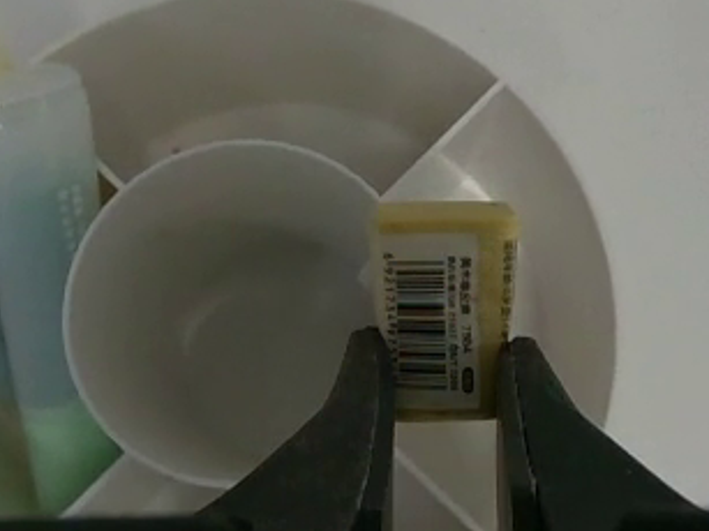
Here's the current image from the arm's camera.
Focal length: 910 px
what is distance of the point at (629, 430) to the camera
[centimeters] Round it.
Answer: Depth: 27 centimeters.
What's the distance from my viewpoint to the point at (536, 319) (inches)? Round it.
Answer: It's about 8 inches away.
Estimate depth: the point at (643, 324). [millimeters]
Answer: It's roughly 280 millimeters from the lens.
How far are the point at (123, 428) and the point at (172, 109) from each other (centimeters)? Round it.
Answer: Just about 9 centimeters.
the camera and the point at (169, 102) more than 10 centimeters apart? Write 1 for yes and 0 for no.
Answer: 1
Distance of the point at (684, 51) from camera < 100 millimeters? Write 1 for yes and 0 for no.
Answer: 0
